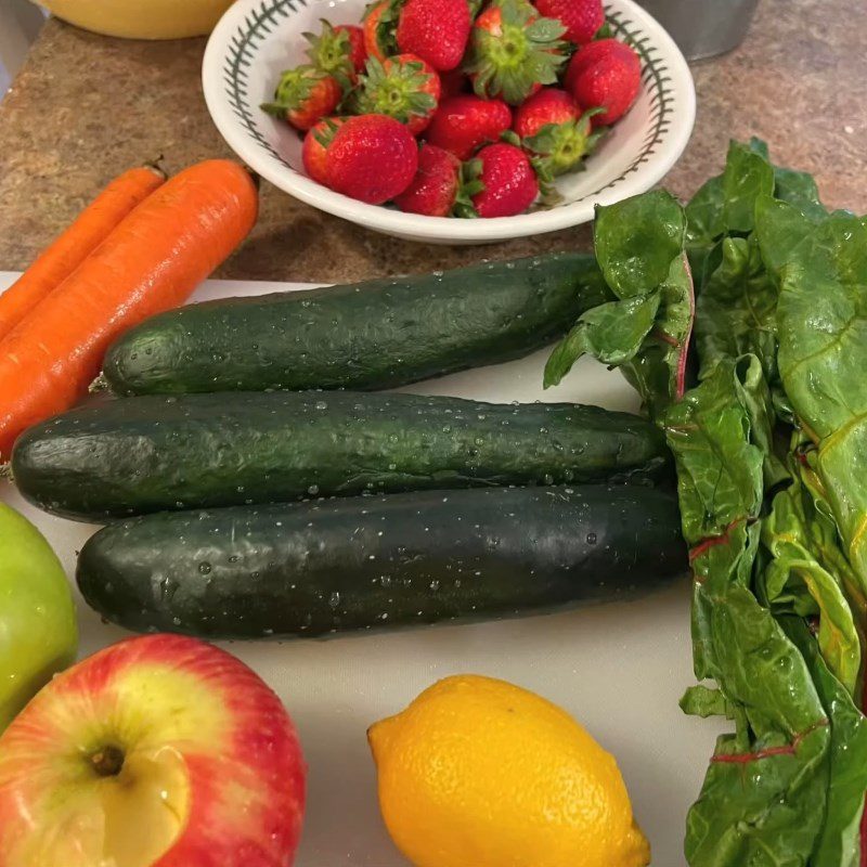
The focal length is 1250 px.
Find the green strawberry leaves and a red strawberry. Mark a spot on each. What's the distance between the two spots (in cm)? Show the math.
Green strawberry leaves: pixel (395, 90), depth: about 50.1 cm
Red strawberry: pixel (372, 158), depth: about 48.0 cm
Gap in the image plane: about 3.3 cm
Depth gap = 50.1 - 48.0 = 2.1 cm
Distance = sqrt(gap in the image plane^2 + depth gap^2) = sqrt(3.3^2 + 2.1^2) = 3.9 cm
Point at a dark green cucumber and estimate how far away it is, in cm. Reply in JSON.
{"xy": [315, 451], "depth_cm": 42.2}
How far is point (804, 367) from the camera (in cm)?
40.0
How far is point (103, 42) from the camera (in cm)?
61.5
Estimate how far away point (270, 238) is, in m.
0.54
